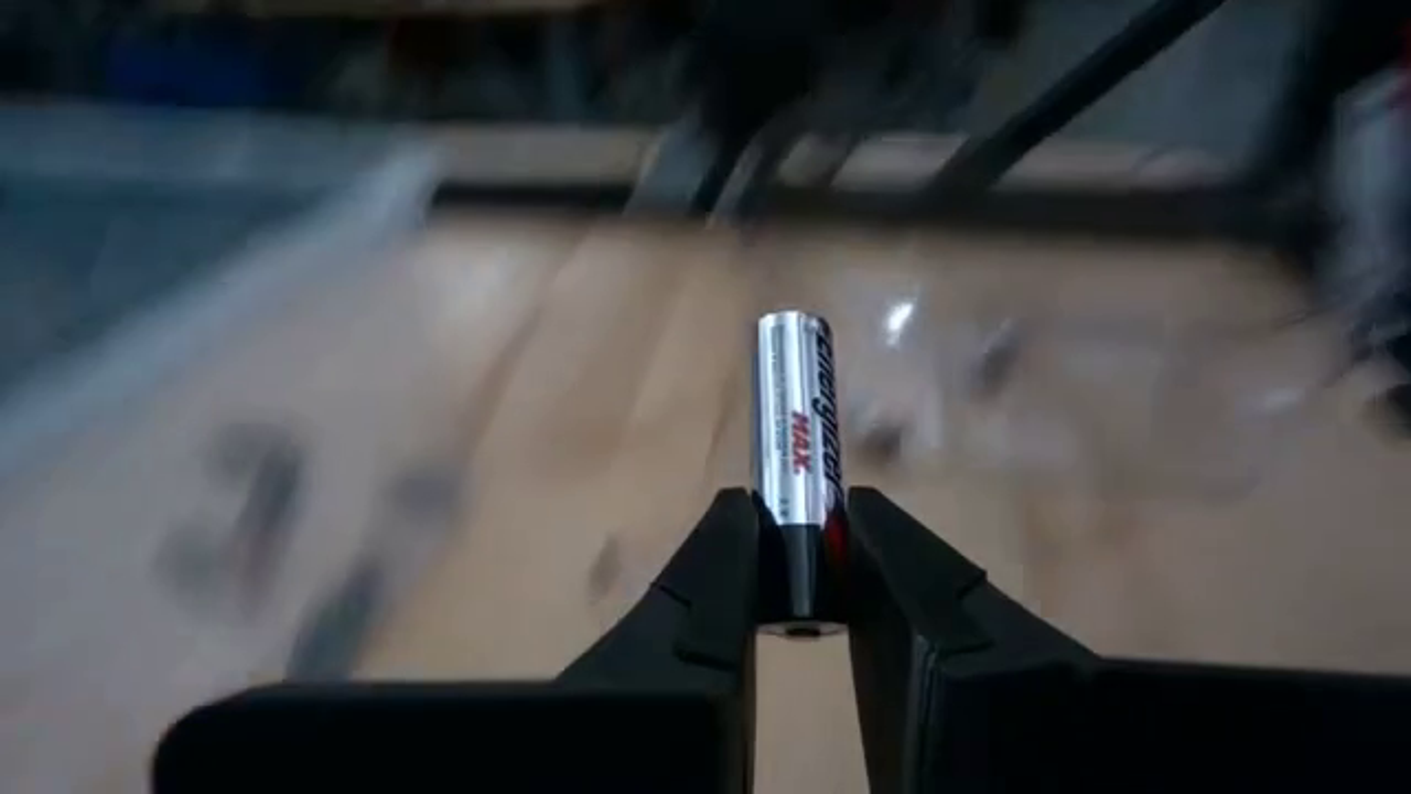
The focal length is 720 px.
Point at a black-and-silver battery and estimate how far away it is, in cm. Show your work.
Position in the image: (801, 497)
Endpoints: (755, 476), (841, 471)
Apparent size = √((841 - 755)² + (476 - 471)²) = 86 px
Physical size ≈ 1.3 cm
Depth = focal length × physical size / apparent size = 720 × 1.3 / 86 = 10.9 cm
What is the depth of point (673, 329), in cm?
42.6
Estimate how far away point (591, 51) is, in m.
2.644
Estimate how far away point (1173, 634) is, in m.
0.251
